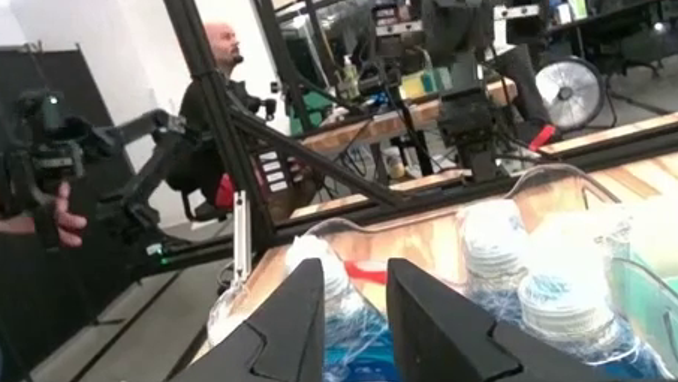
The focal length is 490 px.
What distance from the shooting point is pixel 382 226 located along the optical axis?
0.741 meters

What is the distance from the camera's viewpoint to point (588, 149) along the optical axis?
2.462ft

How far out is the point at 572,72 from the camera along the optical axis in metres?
3.217

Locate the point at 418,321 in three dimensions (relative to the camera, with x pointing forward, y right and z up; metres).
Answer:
(0.085, 0.014, -0.023)

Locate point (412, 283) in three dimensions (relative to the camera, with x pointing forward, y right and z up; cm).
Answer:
(9.3, 1.4, -1.8)

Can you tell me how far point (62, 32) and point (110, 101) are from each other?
0.585 metres

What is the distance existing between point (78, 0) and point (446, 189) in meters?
3.689

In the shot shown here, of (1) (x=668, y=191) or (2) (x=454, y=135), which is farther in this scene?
(2) (x=454, y=135)

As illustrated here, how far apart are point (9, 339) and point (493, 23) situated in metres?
2.875

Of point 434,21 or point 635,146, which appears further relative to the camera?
point 635,146

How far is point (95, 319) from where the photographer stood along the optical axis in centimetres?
302.6

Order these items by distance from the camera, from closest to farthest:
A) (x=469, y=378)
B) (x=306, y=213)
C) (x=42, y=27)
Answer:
(x=469, y=378) → (x=306, y=213) → (x=42, y=27)

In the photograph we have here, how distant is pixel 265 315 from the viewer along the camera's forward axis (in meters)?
0.077

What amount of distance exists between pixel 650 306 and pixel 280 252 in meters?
0.523

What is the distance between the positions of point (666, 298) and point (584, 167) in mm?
363

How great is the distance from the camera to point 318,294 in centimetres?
8.7

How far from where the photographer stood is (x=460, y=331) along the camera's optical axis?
72mm

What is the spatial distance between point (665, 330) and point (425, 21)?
35.3cm

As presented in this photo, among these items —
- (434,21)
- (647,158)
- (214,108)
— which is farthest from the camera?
(214,108)

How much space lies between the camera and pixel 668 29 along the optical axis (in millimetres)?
3810

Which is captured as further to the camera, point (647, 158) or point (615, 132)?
point (615, 132)

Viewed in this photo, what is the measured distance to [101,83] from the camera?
3634 millimetres

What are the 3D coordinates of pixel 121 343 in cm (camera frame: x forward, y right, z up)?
(261.6, -120.1, -84.4)
